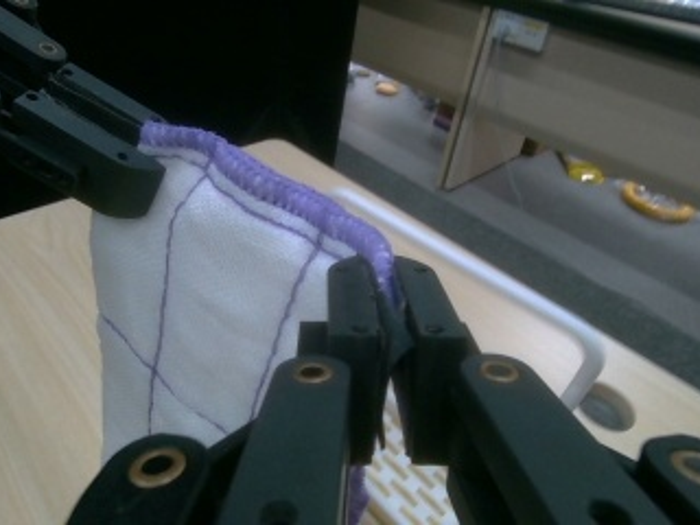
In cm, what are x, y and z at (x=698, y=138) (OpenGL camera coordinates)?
(90.0, 32.0, -125.5)

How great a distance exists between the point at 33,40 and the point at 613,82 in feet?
4.95

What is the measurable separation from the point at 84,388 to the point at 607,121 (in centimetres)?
148.5

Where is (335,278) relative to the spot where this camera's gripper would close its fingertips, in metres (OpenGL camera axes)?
(-0.007, 0.003, 0.018)

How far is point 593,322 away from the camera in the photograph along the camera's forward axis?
1383 mm

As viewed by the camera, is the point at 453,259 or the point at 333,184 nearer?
the point at 453,259

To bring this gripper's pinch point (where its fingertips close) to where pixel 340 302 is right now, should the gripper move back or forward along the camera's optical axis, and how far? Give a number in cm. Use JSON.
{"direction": "back", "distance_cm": 2.7}

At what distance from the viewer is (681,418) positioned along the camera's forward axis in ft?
1.34

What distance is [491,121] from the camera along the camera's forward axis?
5.441 ft

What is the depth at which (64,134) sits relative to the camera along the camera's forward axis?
127 millimetres

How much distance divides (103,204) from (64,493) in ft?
0.84

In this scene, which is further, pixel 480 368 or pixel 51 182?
pixel 51 182

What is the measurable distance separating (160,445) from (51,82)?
0.13 m

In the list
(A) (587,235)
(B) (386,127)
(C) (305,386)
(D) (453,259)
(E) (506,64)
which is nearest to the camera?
(C) (305,386)

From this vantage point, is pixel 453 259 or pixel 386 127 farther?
pixel 386 127

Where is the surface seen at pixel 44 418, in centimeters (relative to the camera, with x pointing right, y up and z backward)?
(-22.2, -11.4, -33.4)

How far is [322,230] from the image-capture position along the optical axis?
0.382 ft

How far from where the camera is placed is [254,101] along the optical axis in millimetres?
1483

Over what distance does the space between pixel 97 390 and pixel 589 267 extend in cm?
156.4

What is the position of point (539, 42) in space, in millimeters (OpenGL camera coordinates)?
(559, 652, -1423)

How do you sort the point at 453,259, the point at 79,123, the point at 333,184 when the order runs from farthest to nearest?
the point at 333,184
the point at 453,259
the point at 79,123

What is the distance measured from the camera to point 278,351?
139 millimetres

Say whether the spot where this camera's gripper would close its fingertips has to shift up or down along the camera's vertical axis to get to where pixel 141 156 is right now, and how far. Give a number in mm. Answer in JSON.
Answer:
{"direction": "up", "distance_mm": 38}

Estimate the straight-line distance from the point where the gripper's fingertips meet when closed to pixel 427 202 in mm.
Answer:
1699

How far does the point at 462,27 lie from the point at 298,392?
1.73m

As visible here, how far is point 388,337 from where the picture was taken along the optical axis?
3.32 inches

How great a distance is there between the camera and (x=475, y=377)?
0.225 ft
